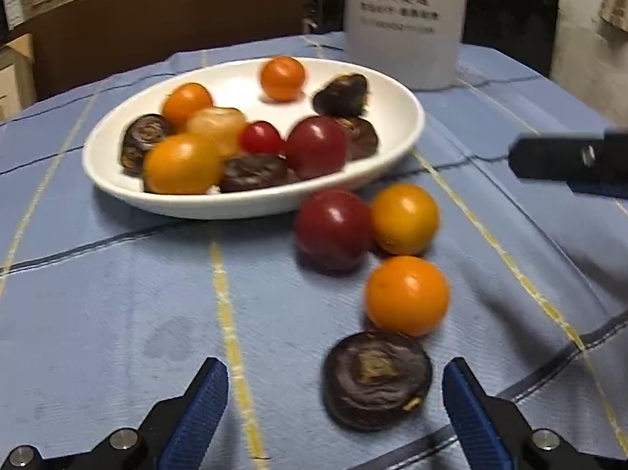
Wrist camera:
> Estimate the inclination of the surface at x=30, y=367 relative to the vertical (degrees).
90°.
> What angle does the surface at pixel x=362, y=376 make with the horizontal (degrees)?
3°.
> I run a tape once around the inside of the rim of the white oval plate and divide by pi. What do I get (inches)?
8.9 in.
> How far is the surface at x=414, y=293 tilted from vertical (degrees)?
58°.
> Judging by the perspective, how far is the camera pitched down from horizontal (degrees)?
43°.
